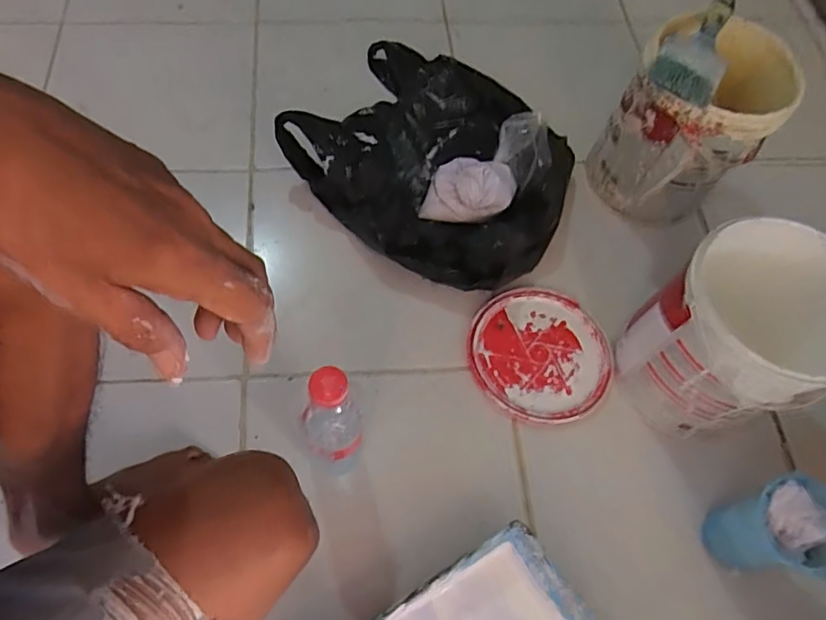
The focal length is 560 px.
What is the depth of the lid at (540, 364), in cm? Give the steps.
Edge pixels: (467, 355), (612, 355)
Actual size: about 18.0 cm
Size in the image = 612 - 467 = 145 px
Distance from the camera = focal length * actual size / size in the image = 560 * 18.0 / 145 = 69.5 cm
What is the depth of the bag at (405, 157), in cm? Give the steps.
Edge pixels: (287, 110), (494, 291)
Actual size: about 37.9 cm
Size in the image = sqrt((494 - 287)^2 + (291 - 110)^2) = 275 px
Distance from the camera = focal length * actual size / size in the image = 560 * 37.9 / 275 = 77.2 cm
